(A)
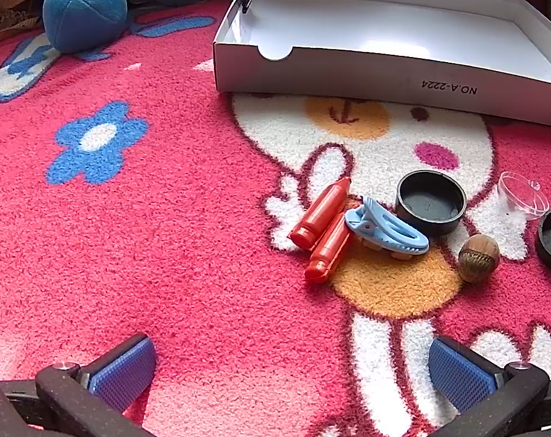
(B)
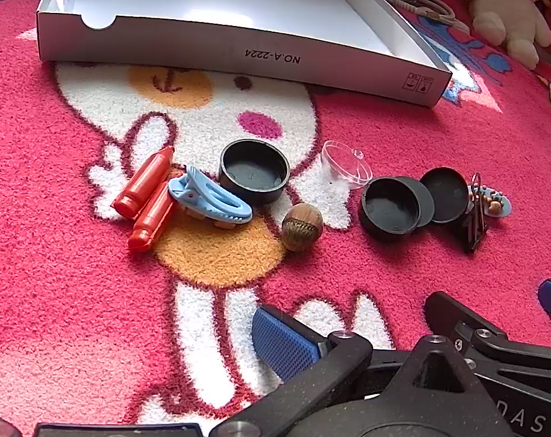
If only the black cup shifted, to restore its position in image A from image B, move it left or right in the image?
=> right
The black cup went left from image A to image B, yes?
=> yes
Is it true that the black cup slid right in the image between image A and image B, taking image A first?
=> no
